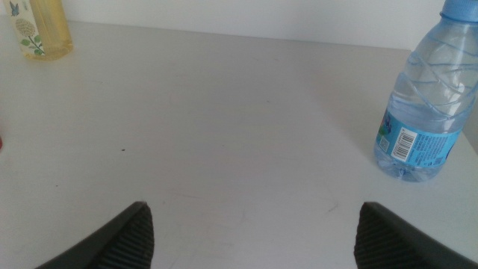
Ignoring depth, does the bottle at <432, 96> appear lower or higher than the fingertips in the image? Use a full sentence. The bottle at <432, 96> is higher in the image.
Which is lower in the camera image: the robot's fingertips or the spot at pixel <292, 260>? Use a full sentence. In the camera image, the spot at pixel <292, 260> appears lower than the robot's fingertips.
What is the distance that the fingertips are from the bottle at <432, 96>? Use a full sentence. Distance from the claw tips to the bottle at <432, 96> is estimated at 23.1 centimetres.
